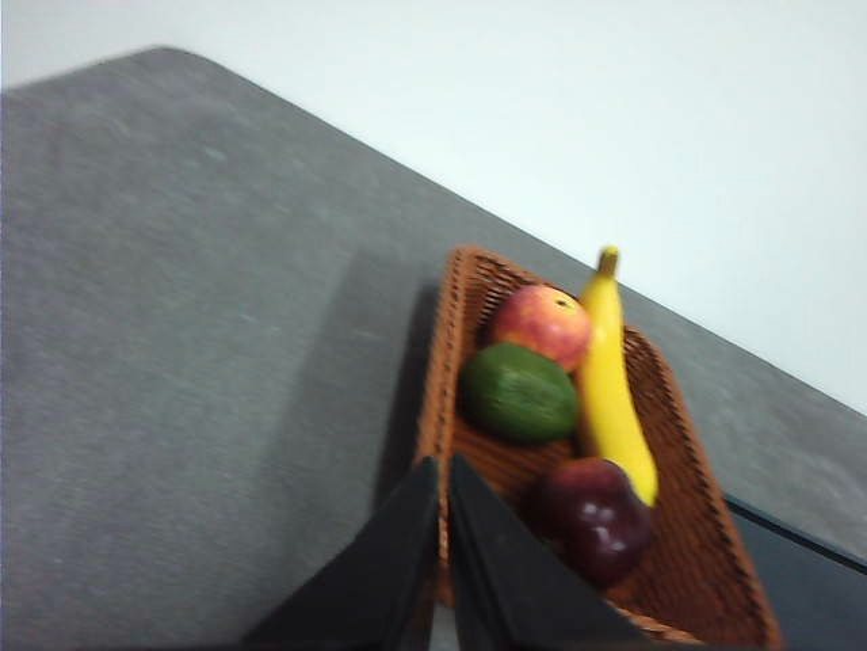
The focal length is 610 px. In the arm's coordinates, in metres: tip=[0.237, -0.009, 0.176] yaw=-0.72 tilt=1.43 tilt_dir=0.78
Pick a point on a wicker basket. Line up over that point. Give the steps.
Wicker basket: pixel (684, 570)
Spot straight below the gripper: below the picture
Error right in the picture: about 0.209 m
Error up in the picture: about 0.137 m
Picture right, in the arm's axes = (cos(yaw), sin(yaw)) = (cos(-0.72), sin(-0.72)) = (0.752, -0.659)
Picture up, in the arm's axes = (-sin(yaw), cos(yaw)) = (0.659, 0.752)
Move = error right * picture right + error up * picture up = 0.209 * (0.752, -0.659) + 0.137 * (0.659, 0.752) = (0.247, -0.035) m
New position = tip + move = (0.237, -0.009) + (0.247, -0.035) = (0.484, -0.044) m
Length of the move = sqrt(0.247^2 + (-0.035)^2) = 0.249 m
Lined up already (within 0.02 m)? 0.249 >= 0.02, so no
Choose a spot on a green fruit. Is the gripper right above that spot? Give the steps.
Green fruit: pixel (516, 391)
Spot straight below the gripper: below the picture
Error right in the picture: about 0.095 m
Error up in the picture: about 0.201 m
Picture right, in the arm's axes = (cos(yaw), sin(yaw)) = (cos(-0.72), sin(-0.72)) = (0.752, -0.659)
Picture up, in the arm's axes = (-sin(yaw), cos(yaw)) = (0.659, 0.752)
Move = error right * picture right + error up * picture up = 0.095 * (0.752, -0.659) + 0.201 * (0.659, 0.752) = (0.204, 0.089) m
New position = tip + move = (0.237, -0.009) + (0.204, 0.089) = (0.441, 0.080) m
Length of the move = sqrt(0.204^2 + 0.089^2) = 0.223 m
Lined up (within 0.02 m)? 0.223 >= 0.02, so no
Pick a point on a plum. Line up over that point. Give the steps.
Plum: pixel (591, 517)
Spot straight below the gripper: below the picture
Error right in the picture: about 0.125 m
Error up in the picture: about 0.117 m
Picture right, in the arm's axes = (cos(yaw), sin(yaw)) = (cos(-0.72), sin(-0.72)) = (0.752, -0.659)
Picture up, in the arm's axes = (-sin(yaw), cos(yaw)) = (0.659, 0.752)
Move = error right * picture right + error up * picture up = 0.125 * (0.752, -0.659) + 0.117 * (0.659, 0.752) = (0.171, 0.006) m
New position = tip + move = (0.237, -0.009) + (0.171, 0.006) = (0.408, -0.003) m
Length of the move = sqrt(0.171^2 + 0.006^2) = 0.171 m
Lined up already (within 0.02 m)? 0.171 >= 0.02, so no
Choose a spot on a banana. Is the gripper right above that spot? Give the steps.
Banana: pixel (610, 380)
Spot straight below the gripper: below the picture
Error right in the picture: about 0.176 m
Error up in the picture: about 0.263 m
Picture right, in the arm's axes = (cos(yaw), sin(yaw)) = (cos(-0.72), sin(-0.72)) = (0.752, -0.659)
Picture up, in the arm's axes = (-sin(yaw), cos(yaw)) = (0.659, 0.752)
Move = error right * picture right + error up * picture up = 0.176 * (0.752, -0.659) + 0.263 * (0.659, 0.752) = (0.306, 0.082) m
New position = tip + move = (0.237, -0.009) + (0.306, 0.082) = (0.543, 0.073) m
Length of the move = sqrt(0.306^2 + 0.082^2) = 0.317 m
Lined up (within 0.02 m)? 0.317 >= 0.02, so no
